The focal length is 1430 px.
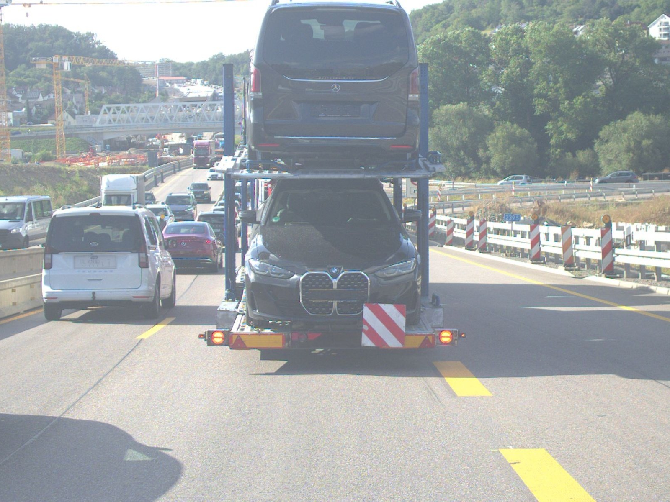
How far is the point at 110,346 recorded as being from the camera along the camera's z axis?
59.9 feet

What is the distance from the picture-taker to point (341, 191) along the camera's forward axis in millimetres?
15907

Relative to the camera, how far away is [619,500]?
7949mm

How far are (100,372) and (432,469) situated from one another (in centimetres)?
670

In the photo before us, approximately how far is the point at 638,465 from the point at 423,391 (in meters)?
4.25

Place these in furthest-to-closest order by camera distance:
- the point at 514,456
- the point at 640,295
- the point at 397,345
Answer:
1. the point at 640,295
2. the point at 397,345
3. the point at 514,456

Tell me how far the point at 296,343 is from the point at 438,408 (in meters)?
2.61

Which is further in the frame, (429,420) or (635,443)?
(429,420)

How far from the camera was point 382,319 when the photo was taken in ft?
46.1

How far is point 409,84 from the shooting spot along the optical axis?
14770 mm

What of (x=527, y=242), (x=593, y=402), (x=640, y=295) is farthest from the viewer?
(x=527, y=242)

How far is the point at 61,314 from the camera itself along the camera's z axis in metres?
22.6

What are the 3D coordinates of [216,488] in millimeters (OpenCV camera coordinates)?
(-694, 1380, 8396)

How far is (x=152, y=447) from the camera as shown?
1008cm

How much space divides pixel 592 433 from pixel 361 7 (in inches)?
238

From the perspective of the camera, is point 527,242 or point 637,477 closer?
point 637,477

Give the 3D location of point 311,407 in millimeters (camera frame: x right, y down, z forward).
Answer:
(-196, 1290, 11930)

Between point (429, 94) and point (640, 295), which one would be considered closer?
point (429, 94)

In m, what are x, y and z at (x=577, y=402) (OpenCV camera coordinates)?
(2.02, 1.26, 11.97)

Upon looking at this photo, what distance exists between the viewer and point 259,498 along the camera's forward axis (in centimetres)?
813

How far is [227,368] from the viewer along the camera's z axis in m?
15.4

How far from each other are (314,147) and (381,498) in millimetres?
7076

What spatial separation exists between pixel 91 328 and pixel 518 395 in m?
10.3
